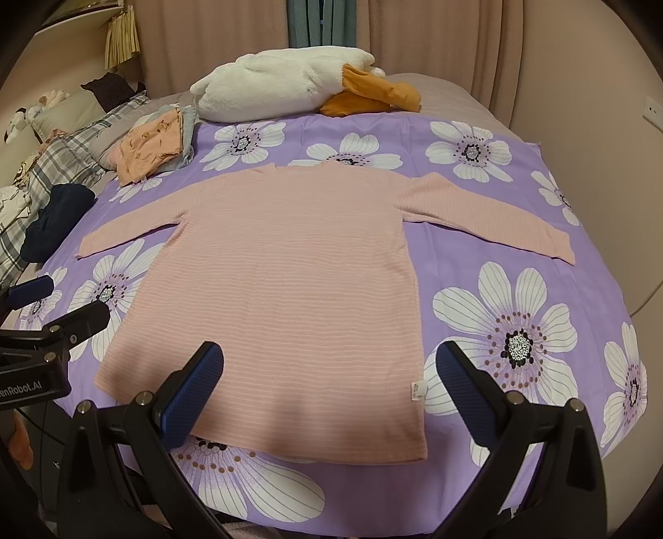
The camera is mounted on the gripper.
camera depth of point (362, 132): 54.0 centimetres
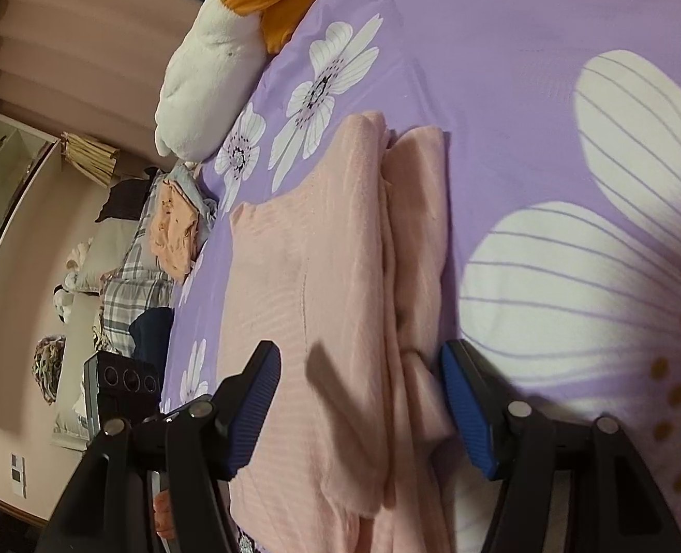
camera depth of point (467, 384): 8.5 centimetres
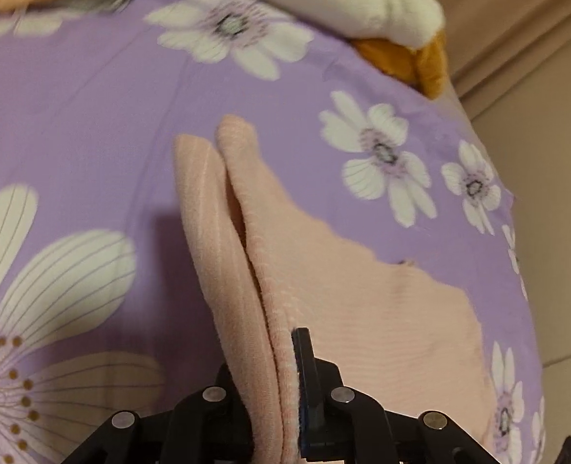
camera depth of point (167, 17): 32.4 centimetres
